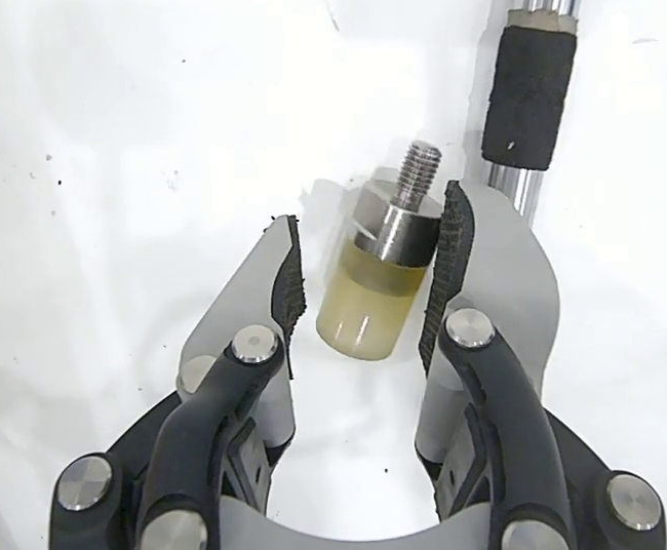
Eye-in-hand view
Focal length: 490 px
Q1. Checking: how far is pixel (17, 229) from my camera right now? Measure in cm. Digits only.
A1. 16.7

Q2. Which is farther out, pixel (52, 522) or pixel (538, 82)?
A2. pixel (538, 82)

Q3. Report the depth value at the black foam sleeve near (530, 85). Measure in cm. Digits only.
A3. 10.8

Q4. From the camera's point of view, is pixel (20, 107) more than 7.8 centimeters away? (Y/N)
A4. Y

